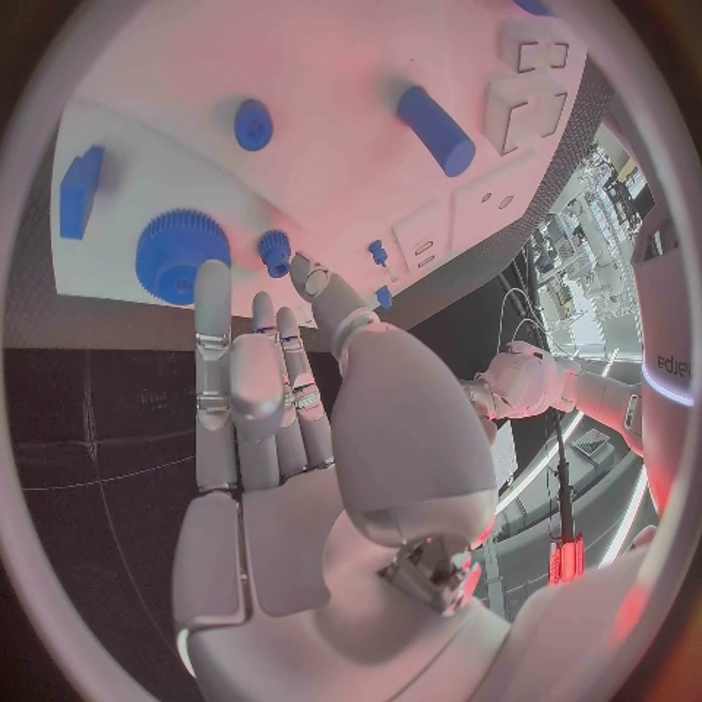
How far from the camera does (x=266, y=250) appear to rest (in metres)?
0.123

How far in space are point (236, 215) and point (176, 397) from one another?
2.328 feet

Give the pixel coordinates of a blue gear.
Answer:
[180,256]

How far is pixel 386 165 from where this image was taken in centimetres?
9.7

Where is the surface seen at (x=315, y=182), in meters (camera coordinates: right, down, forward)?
(-0.016, -0.073, 0.092)

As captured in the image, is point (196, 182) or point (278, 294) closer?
point (196, 182)

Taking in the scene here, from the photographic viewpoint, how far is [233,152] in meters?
0.058

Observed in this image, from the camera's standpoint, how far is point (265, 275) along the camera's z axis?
0.524ft

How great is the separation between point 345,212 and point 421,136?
6.9 cm

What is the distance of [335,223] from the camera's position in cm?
13.0

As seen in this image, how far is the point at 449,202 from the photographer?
163mm

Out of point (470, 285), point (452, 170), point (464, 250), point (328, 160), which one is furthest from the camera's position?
point (470, 285)

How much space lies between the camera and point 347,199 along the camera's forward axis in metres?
0.113

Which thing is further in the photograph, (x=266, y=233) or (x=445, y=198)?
(x=445, y=198)

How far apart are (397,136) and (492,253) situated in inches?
16.00

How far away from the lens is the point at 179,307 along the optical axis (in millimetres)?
136

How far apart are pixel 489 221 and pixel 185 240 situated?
1.074 ft

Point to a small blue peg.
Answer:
(253, 125)

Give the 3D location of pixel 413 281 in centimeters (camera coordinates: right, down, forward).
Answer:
(11.6, -9.4, 31.9)
